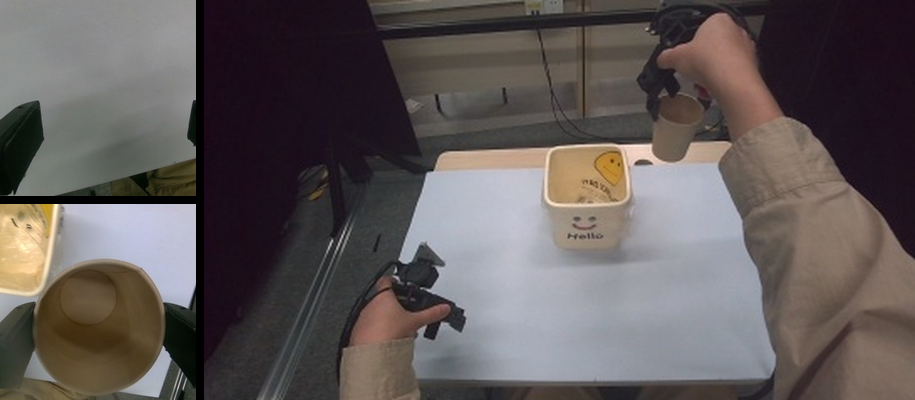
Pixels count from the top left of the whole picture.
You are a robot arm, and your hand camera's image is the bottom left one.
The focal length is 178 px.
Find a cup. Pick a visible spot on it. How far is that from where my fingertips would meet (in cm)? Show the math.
Where the fingertips would meet: pixel (96, 315), depth ≈ 11.2 cm
Cup: pixel (87, 297), depth ≈ 16.8 cm
Forward = object depth − fingertip depth = 16.8 − 11.2 = 5.6 cm
Right of the fingertips ≈ -0.3 cm
Down from the fingertips ≈ -1.3 cm
Total distance = √(forward² + right² + down²) = √(5.6² + (-0.3)² + (-1.3)²) = 5.8 cm
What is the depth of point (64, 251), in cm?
39.0
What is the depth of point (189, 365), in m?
0.08
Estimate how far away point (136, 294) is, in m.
0.10
